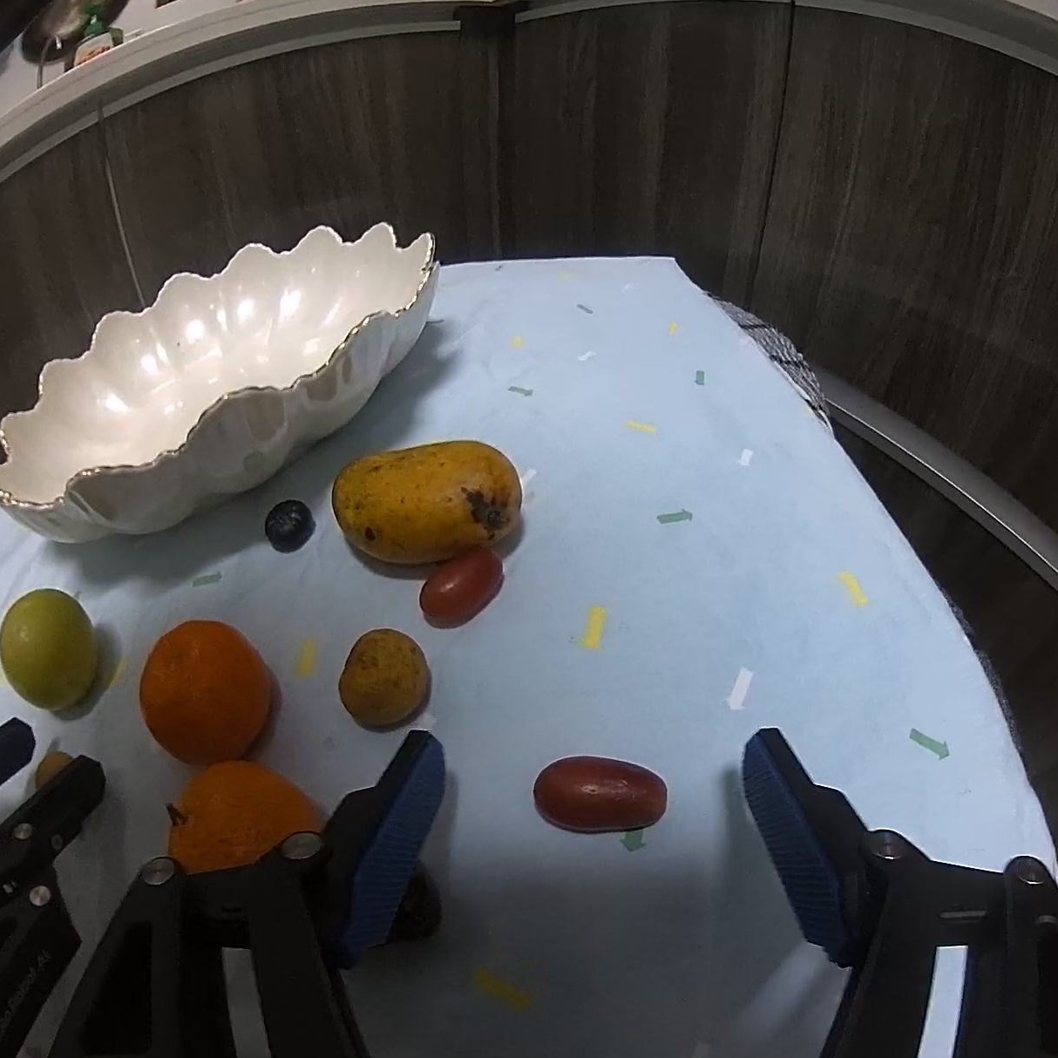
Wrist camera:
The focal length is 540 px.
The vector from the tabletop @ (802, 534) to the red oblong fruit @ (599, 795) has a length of 12.7 cm.
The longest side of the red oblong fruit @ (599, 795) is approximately 3.4 cm.
